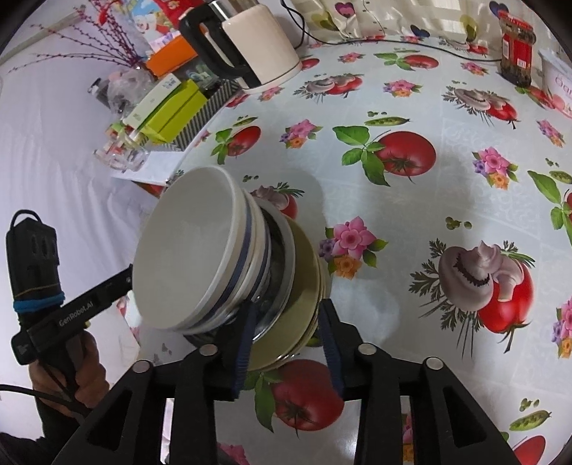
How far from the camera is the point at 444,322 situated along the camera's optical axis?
0.434 feet

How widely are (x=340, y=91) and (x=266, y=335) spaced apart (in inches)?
13.41

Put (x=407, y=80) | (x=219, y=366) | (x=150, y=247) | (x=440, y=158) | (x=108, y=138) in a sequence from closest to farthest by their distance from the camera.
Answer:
(x=219, y=366), (x=150, y=247), (x=440, y=158), (x=407, y=80), (x=108, y=138)

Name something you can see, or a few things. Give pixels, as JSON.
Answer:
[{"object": "white kettle", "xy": [255, 49]}, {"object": "white tub", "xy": [561, 87]}, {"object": "red-labelled jar", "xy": [516, 53]}]

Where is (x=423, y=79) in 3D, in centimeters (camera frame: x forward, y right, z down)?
(24.1, 20.6, -23.5)

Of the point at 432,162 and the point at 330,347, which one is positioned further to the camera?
the point at 432,162

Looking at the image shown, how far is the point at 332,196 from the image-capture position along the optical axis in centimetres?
22.4

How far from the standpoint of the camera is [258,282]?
12.6 cm

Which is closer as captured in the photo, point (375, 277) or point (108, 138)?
point (375, 277)

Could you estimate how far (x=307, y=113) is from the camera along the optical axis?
30.4 centimetres

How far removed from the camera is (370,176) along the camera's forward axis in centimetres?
21.4

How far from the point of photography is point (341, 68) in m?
0.335

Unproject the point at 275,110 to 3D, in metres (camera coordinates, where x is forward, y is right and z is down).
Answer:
(0.344, -0.017, -0.204)

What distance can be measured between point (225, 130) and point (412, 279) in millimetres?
390

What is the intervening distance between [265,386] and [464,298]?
0.184 m

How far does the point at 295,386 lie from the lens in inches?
6.33

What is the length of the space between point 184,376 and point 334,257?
0.524 ft

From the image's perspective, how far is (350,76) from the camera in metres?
0.309
